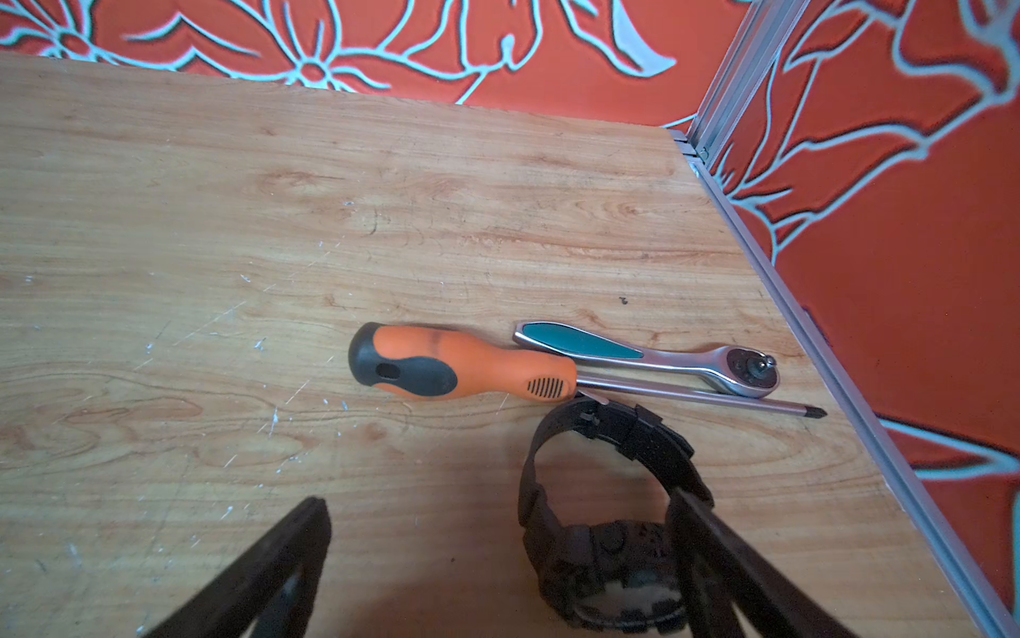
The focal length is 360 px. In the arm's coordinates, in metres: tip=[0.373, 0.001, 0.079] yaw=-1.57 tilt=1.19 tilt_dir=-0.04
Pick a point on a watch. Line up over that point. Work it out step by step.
Watch: pixel (597, 564)
Going straight down, the gripper lands at: (481, 559)
Gap right in the picture ≈ 0.032 m
Gap up in the picture ≈ -0.007 m
Picture right, in the arm's axes = (cos(yaw), sin(yaw)) = (cos(-1.57), sin(-1.57)) = (0.001, -1.000)
Picture up, in the arm's axes = (-sin(yaw), cos(yaw)) = (1.000, 0.001)
Move = gap right × picture right + gap up × picture up = 0.032 × (0.001, -1.000) + (-0.007) × (1.000, 0.001) = (-0.007, -0.032) m
Goal = tip + move = (0.373, 0.001) + (-0.007, -0.032) = (0.366, -0.031) m
Distance to move = √((-0.007)² + (-0.032)²) = 0.033 m
Lined up before moving (within 0.02 m)? 0.033 ≥ 0.02, so no
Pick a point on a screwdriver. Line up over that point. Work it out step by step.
Screwdriver: pixel (463, 365)
Going straight down, the gripper lands at: (481, 559)
Gap right in the picture ≈ -0.014 m
Gap up in the picture ≈ 0.067 m
Picture right, in the arm's axes = (cos(yaw), sin(yaw)) = (cos(-1.57), sin(-1.57)) = (0.001, -1.000)
Picture up, in the arm's axes = (-sin(yaw), cos(yaw)) = (1.000, 0.001)
Move = gap right × picture right + gap up × picture up = -0.014 × (0.001, -1.000) + 0.067 × (1.000, 0.001) = (0.067, 0.014) m
Goal = tip + move = (0.373, 0.001) + (0.067, 0.014) = (0.440, 0.015) m
Distance to move = √(0.067² + 0.014²) = 0.068 m
Lined up before moving (within 0.02 m)? 0.068 ≥ 0.02, so no
